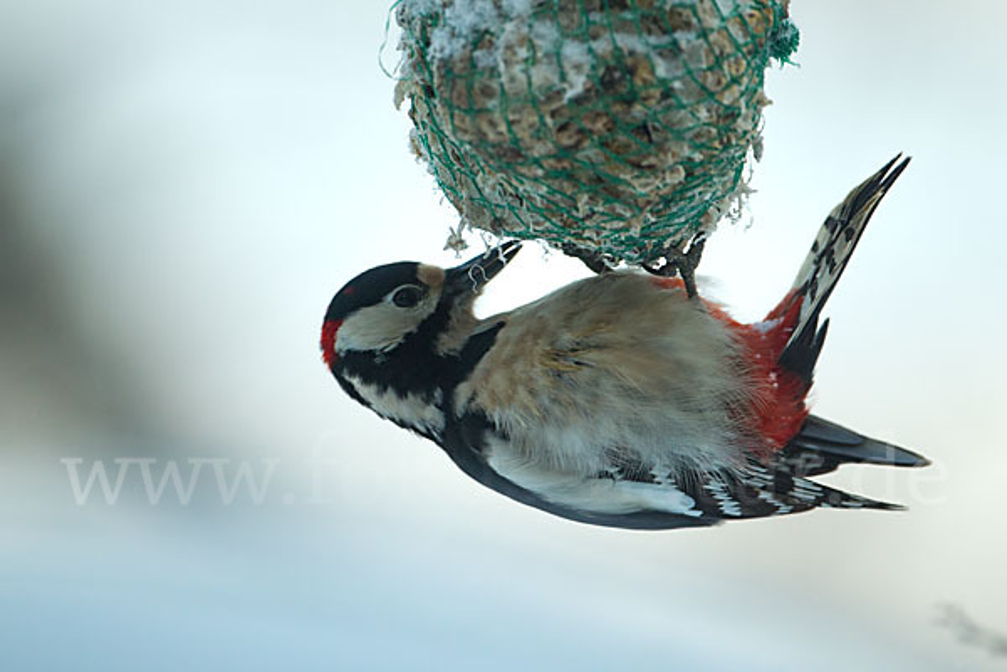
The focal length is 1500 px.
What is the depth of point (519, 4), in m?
0.33
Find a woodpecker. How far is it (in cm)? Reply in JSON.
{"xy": [613, 383], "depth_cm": 40.8}
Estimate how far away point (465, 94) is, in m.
0.33
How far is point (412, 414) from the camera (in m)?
0.43
